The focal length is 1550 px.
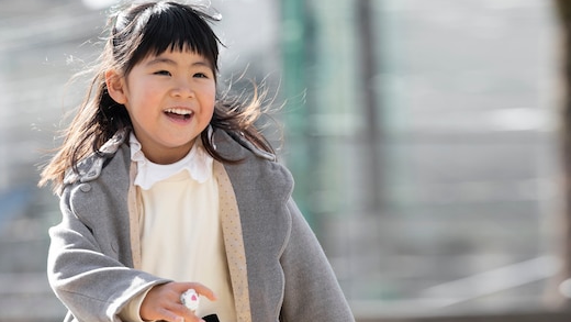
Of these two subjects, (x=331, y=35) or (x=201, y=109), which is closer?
(x=201, y=109)

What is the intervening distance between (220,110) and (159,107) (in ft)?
0.88

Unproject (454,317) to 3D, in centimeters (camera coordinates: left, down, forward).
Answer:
(-107, 99, 983)

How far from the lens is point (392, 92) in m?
11.7

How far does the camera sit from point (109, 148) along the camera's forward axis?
3.27 meters

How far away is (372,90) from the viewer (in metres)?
11.9

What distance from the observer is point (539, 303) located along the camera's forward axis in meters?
12.2

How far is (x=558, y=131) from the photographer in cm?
1141

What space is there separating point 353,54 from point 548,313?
236 centimetres

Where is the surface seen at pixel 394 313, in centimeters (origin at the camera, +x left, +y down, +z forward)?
(-71, 99, 1008)

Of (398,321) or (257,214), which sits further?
(398,321)

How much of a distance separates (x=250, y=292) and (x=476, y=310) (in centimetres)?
707

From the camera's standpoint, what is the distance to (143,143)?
330 cm

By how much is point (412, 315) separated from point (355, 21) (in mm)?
2240

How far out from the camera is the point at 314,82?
1061cm

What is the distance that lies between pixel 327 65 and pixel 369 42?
782mm

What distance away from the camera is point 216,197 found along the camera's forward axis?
328cm

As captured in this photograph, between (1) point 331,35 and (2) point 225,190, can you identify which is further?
(1) point 331,35

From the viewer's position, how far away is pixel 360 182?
11.5 meters

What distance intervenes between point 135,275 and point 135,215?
348 mm

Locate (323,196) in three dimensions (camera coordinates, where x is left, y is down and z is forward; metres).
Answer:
(-0.26, 0.24, 10.49)
